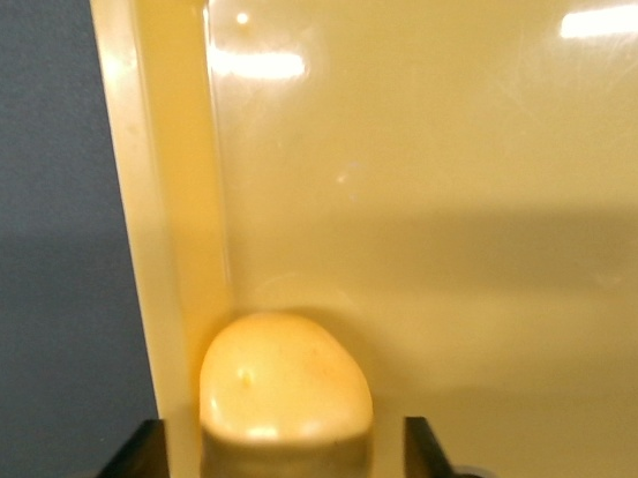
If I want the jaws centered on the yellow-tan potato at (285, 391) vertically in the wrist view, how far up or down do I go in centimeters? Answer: The gripper's vertical error to the yellow-tan potato at (285, 391), expressed in its own frame, is 2.9cm up.
